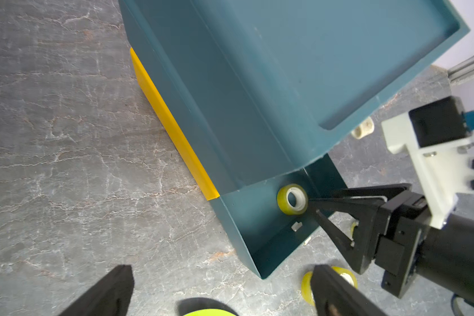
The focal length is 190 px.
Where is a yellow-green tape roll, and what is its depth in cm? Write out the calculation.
Location: (292, 188)
Opposite edges: (292, 184), (292, 214)
Apparent span = 214 - 184 = 30 px
Actual span ~ 4.6 cm
Depth = focal length * actual span / apparent span = 190 * 4.6 / 30 = 29.1 cm
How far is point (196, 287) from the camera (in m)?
0.262
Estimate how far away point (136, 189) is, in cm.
26.9
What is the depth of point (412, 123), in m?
0.155
